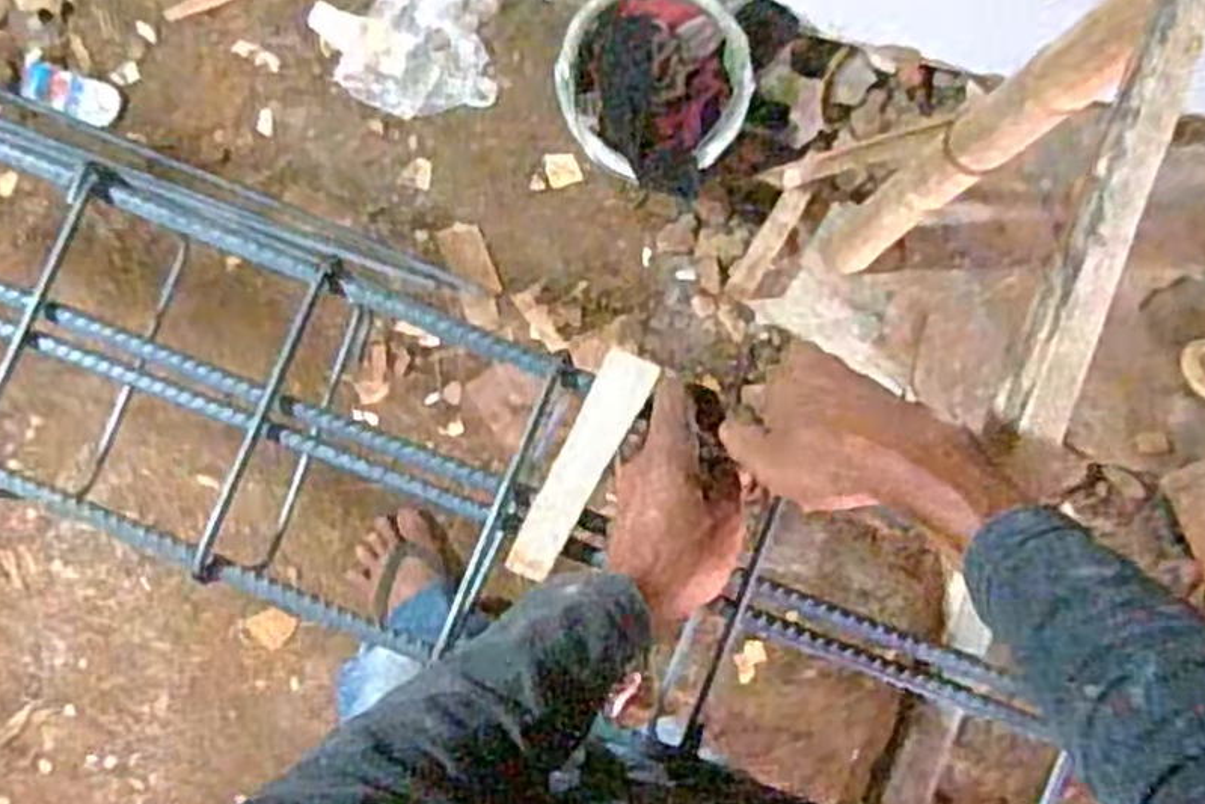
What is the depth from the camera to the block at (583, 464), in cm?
61.9
